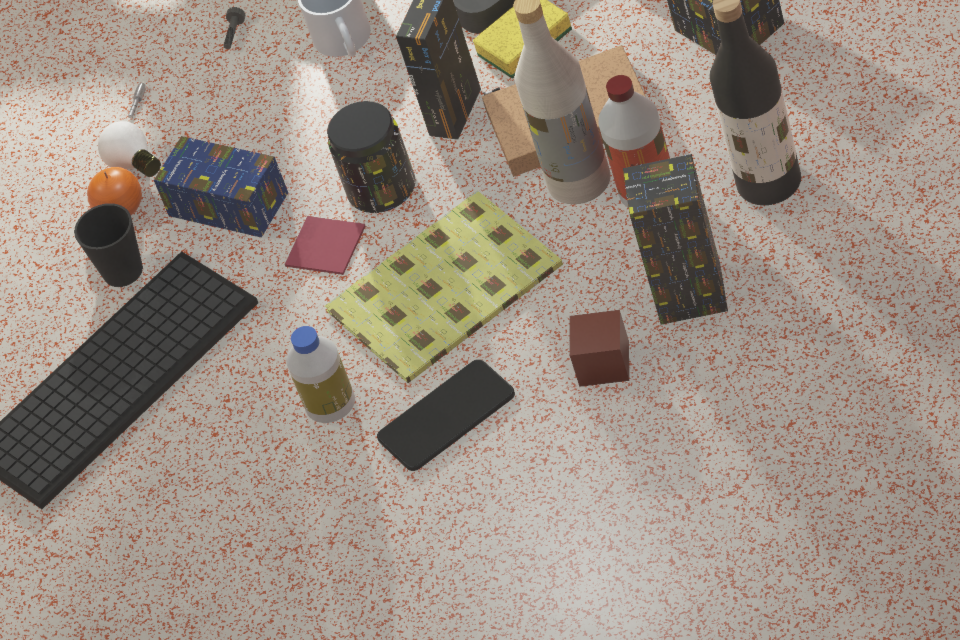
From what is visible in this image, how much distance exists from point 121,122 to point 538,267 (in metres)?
0.58

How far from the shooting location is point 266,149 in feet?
15.08

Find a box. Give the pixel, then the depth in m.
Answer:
(439, 66), 4.454 m

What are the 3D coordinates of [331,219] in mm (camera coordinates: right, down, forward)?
(-175, -119, 4495)

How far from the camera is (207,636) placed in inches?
163.50

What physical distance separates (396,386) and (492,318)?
0.14 meters

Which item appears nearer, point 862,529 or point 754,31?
point 862,529

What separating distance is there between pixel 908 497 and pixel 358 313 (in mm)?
706

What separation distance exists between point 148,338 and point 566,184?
1.697ft

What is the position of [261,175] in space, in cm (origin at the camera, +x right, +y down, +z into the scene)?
(-25.7, -17.0, 447.7)

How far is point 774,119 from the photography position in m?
4.27

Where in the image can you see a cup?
(110,243)

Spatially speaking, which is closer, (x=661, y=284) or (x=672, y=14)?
(x=661, y=284)

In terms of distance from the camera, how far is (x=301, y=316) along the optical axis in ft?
14.49

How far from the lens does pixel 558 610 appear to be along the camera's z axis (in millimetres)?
4074

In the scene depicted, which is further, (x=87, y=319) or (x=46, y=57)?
(x=46, y=57)

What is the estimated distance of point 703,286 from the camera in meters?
4.25

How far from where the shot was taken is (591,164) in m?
4.39

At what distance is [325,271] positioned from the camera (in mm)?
4449
